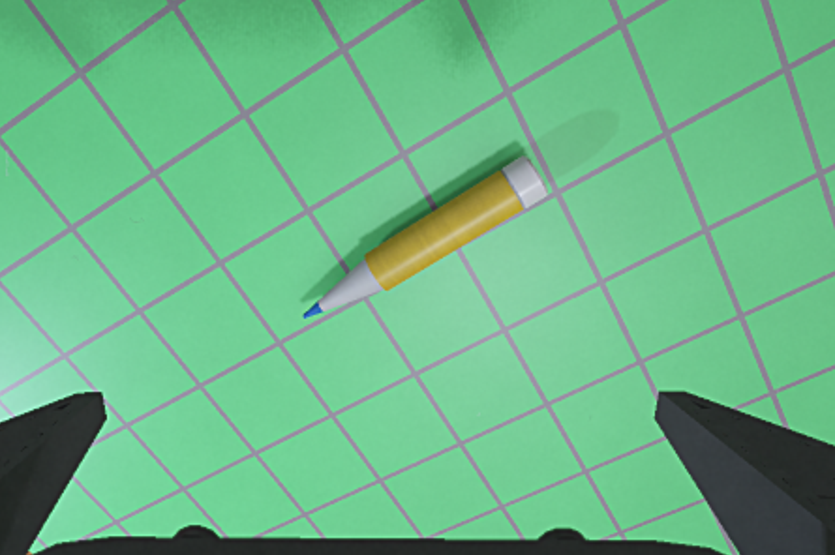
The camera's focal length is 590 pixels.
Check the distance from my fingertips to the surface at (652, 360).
about 18.3 centimetres
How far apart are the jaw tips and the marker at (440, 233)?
about 11.3 centimetres
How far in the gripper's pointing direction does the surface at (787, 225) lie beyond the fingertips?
about 12.6 centimetres
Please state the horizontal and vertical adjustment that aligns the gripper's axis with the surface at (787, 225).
15.6 centimetres right, then 0.3 centimetres up
